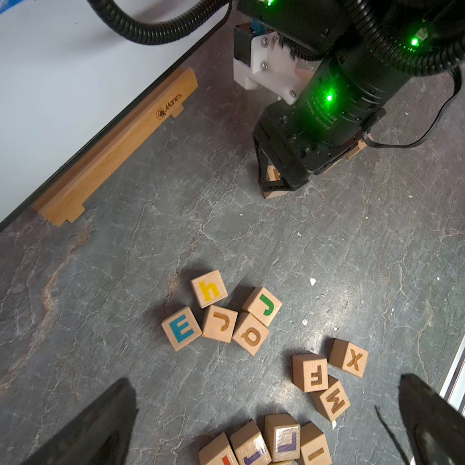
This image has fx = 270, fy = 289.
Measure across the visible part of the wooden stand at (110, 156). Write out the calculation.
Physical span ≈ 18.8 cm
Edges: (46, 219), (194, 75)
Span in pixels = √((194 − 46)² + (219 − 75)²) = 206 px
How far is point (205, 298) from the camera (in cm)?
27.2
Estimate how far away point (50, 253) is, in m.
0.261
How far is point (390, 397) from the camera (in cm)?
35.2
